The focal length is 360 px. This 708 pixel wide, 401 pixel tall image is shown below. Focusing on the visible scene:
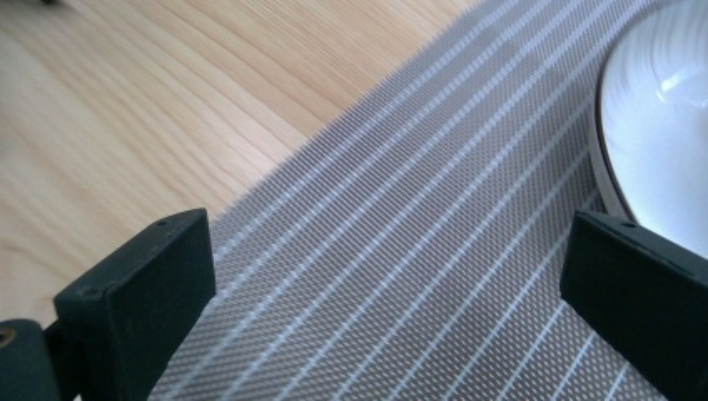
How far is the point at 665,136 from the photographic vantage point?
15.1 cm

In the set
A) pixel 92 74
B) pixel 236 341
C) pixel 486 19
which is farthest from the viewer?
pixel 486 19

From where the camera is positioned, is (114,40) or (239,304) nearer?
(239,304)

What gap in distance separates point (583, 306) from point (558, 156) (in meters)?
0.093

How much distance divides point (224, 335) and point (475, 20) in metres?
0.189

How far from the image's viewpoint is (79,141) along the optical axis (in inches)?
6.07

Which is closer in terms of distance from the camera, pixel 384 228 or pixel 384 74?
pixel 384 228

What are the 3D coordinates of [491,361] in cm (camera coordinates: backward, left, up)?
(-11.9, -4.6, -5.3)

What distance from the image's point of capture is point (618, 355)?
0.122m

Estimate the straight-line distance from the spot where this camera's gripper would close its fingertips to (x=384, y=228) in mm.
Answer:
27

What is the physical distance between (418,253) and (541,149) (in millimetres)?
74

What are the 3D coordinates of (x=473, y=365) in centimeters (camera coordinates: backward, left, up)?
(-11.9, -3.9, -5.4)

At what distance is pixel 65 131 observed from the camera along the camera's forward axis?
0.156 m

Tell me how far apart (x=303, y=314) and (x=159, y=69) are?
0.136 meters

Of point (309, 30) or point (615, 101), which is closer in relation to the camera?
point (615, 101)

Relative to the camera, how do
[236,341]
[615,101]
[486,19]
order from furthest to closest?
[486,19] → [615,101] → [236,341]

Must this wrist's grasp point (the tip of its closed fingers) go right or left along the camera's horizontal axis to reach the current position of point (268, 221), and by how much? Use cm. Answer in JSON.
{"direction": "left", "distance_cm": 4.1}

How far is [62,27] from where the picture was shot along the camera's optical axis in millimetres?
184

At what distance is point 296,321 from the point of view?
123 millimetres

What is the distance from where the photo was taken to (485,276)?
132mm

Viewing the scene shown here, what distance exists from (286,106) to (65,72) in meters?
0.108

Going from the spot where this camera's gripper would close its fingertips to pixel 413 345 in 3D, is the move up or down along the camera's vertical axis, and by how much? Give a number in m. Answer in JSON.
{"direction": "down", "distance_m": 0.042}

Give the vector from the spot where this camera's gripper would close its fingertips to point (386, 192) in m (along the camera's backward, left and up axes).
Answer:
(-0.033, -0.004, 0.009)

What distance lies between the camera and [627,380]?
118 mm

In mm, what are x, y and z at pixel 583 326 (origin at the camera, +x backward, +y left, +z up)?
(-125, -80, -44)

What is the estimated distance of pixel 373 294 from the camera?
12.8 cm

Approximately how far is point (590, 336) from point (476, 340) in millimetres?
40
